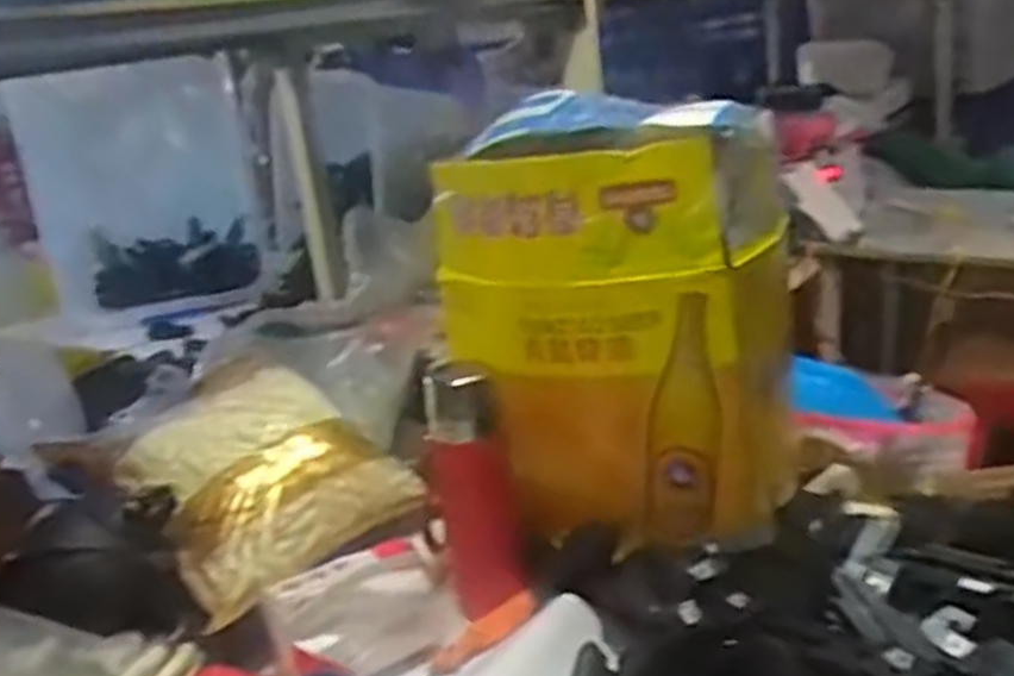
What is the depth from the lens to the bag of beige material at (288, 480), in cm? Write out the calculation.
Opposite edges: (193, 596), (405, 464)
True span across the view ~ 23.5 cm
Apparent span = sqrt((405 - 193)**2 + (596 - 464)**2) = 250 px
Focal length ~ 930 px
Depth = focal length * true span / apparent span = 930 * 23.5 / 250 = 87.4 cm
